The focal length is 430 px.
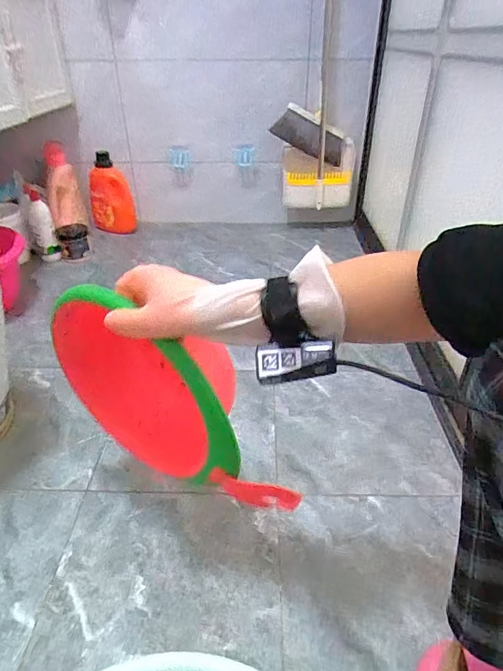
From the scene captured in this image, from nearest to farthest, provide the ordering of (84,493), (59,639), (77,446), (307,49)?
(59,639), (84,493), (77,446), (307,49)

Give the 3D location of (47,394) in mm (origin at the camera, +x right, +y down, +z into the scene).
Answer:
(-397, 115, 845)

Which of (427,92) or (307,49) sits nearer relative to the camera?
(427,92)

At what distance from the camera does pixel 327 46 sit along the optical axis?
1.267m

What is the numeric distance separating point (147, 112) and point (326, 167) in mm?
575

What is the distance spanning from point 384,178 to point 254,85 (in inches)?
20.21

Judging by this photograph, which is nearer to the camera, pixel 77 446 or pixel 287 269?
pixel 77 446

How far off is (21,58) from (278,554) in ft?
3.938

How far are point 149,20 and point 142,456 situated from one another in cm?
143.3

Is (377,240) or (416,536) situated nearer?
(416,536)

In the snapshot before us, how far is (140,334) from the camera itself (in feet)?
1.383

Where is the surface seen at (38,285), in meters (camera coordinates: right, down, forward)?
(-0.600, -0.142, 1.221)

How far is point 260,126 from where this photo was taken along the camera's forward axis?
4.369 ft

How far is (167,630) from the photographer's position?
52.5 cm

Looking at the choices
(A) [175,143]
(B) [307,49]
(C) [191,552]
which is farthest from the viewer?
(A) [175,143]

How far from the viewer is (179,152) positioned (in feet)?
4.680

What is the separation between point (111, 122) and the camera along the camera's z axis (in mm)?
1314

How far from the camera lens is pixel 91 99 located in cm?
126.7

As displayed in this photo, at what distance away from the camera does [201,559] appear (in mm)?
598

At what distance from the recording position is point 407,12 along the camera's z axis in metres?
0.892

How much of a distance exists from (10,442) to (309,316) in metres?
0.637

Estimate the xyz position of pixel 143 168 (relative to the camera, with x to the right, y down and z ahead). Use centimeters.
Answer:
(-36.5, -56.5, 146.8)

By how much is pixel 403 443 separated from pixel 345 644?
34.5cm
